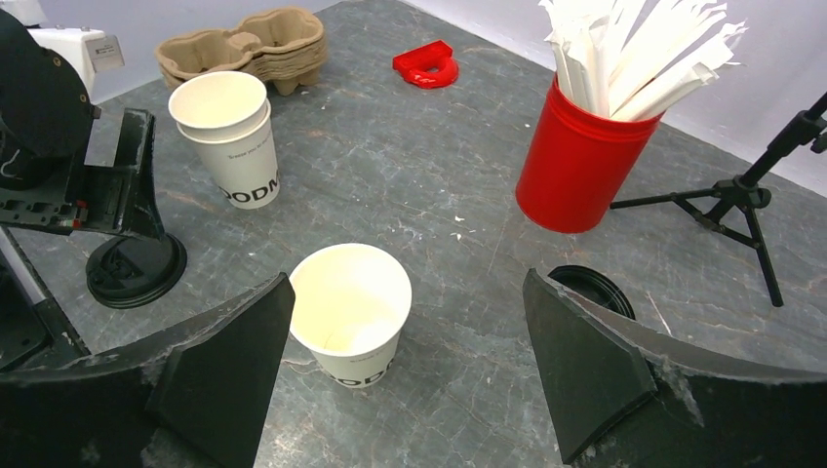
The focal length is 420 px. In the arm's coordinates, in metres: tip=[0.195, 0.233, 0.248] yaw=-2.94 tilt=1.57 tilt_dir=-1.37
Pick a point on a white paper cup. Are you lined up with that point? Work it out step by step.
White paper cup: pixel (348, 280)
Going straight down, the gripper lands at: (401, 444)
Offset right in the image ≈ -0.043 m
Offset up in the image ≈ 0.099 m
Image right, in the arm's axes = (cos(yaw), sin(yaw)) = (cos(-2.94), sin(-2.94)) = (-0.980, -0.200)
Image up, in the arm's axes = (-sin(yaw), cos(yaw)) = (0.200, -0.980)
Move = offset right × image right + offset up × image up = -0.043 × (-0.980, -0.200) + 0.099 × (0.200, -0.980) = (0.062, -0.088) m
New position = tip + move = (0.195, 0.233) + (0.062, -0.088) = (0.257, 0.145) m
Length of the move = √(0.062² + (-0.088)²) = 0.108 m
Lined up (within 0.02 m)? 0.108 ≥ 0.02, so no
